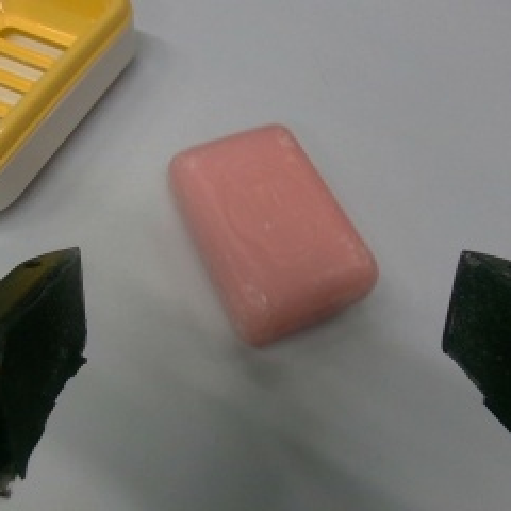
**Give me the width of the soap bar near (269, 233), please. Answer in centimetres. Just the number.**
5.5

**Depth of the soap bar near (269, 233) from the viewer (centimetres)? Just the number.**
16.2

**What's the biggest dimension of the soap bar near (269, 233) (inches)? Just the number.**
3.1

